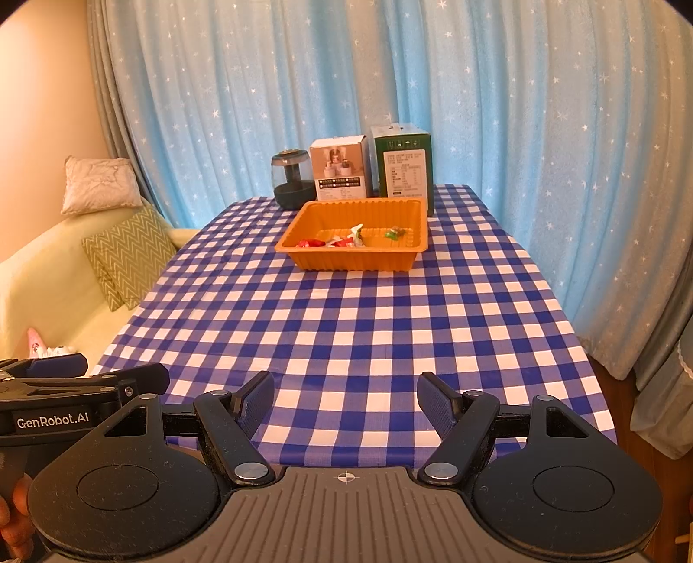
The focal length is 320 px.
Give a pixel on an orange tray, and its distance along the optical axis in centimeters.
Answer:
(412, 255), 54.2 centimeters

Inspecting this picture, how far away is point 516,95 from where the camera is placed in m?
0.72

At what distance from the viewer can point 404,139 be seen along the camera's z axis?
64.0cm

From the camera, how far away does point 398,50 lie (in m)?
0.77

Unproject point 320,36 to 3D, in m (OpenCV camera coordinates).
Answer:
(-0.081, -0.868, 0.805)

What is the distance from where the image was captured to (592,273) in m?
0.96

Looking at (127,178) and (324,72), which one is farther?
(127,178)

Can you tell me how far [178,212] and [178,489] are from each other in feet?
5.71

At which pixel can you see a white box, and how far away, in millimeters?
(340, 168), 776 millimeters

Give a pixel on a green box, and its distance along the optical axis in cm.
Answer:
[403,167], 67.9 cm

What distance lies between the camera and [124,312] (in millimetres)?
1192

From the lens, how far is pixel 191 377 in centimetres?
43.0

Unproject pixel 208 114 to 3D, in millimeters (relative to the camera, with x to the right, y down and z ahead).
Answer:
(-560, -757, 1080)

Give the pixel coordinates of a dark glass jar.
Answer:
(293, 182)

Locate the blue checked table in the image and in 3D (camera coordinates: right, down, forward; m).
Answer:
(355, 325), at (0.015, 0.038, 0.482)

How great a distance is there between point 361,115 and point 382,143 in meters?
0.32

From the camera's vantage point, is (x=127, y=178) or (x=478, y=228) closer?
(x=478, y=228)

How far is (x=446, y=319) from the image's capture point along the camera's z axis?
1.522 feet

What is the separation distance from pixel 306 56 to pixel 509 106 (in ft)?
2.18

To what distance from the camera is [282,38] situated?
0.83 m

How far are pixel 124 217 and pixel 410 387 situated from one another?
4.999 feet

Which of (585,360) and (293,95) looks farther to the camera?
(293,95)
